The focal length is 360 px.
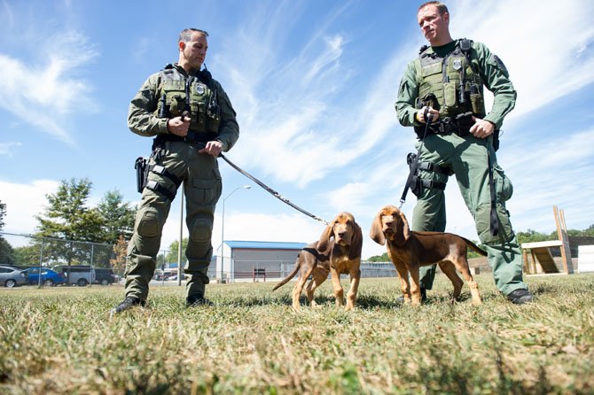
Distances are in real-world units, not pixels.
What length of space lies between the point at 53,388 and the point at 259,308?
251cm

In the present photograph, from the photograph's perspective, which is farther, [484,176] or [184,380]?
[484,176]

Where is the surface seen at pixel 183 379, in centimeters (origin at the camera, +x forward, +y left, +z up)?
(139, 43, -70)

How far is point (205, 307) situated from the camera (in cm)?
362

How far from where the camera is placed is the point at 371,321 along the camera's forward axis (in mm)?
2598

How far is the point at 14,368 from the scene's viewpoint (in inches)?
56.5

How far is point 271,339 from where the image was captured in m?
2.10

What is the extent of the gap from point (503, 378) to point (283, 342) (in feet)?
3.14

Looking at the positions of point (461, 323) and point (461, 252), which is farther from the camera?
point (461, 252)

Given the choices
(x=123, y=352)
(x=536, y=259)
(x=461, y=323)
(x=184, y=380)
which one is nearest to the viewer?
(x=184, y=380)

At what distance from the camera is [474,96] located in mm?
4035

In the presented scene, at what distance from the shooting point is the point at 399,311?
3193 millimetres

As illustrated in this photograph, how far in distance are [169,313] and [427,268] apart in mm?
3203

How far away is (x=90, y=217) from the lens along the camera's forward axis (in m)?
40.4

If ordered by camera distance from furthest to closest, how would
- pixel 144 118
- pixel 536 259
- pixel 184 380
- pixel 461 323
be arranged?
1. pixel 536 259
2. pixel 144 118
3. pixel 461 323
4. pixel 184 380

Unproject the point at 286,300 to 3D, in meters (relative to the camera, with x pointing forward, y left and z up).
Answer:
(4.96, 0.14, -1.41)

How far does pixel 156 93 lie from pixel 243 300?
2840 mm

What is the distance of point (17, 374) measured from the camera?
4.48 feet

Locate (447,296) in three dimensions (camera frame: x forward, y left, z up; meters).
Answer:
(5.03, -2.09, -1.37)

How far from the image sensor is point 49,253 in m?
18.0

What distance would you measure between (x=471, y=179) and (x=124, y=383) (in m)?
3.81

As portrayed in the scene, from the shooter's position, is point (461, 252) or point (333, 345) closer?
point (333, 345)

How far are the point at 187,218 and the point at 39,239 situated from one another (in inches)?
678
